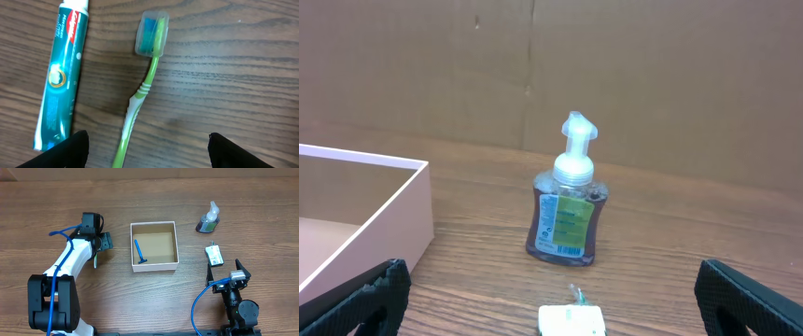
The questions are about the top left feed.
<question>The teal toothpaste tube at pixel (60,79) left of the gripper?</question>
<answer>Yes</answer>
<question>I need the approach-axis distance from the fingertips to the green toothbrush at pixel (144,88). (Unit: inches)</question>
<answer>1.8 inches</answer>
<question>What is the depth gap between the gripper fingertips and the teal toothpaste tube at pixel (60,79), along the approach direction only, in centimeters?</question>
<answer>3.9 centimeters</answer>
